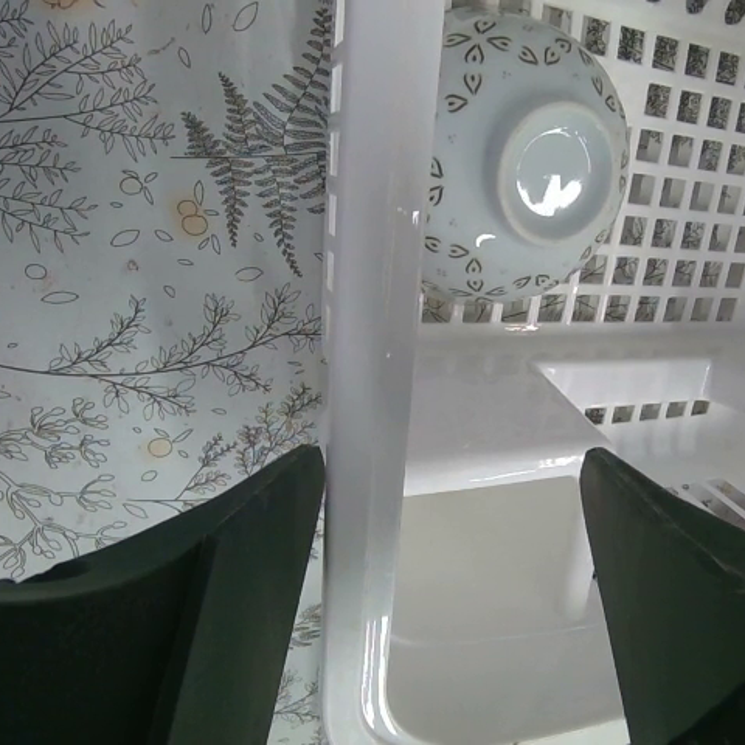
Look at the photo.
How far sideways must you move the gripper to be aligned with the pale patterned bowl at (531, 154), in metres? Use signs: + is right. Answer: +0.027
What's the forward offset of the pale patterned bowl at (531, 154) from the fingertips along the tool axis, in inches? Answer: 4.3
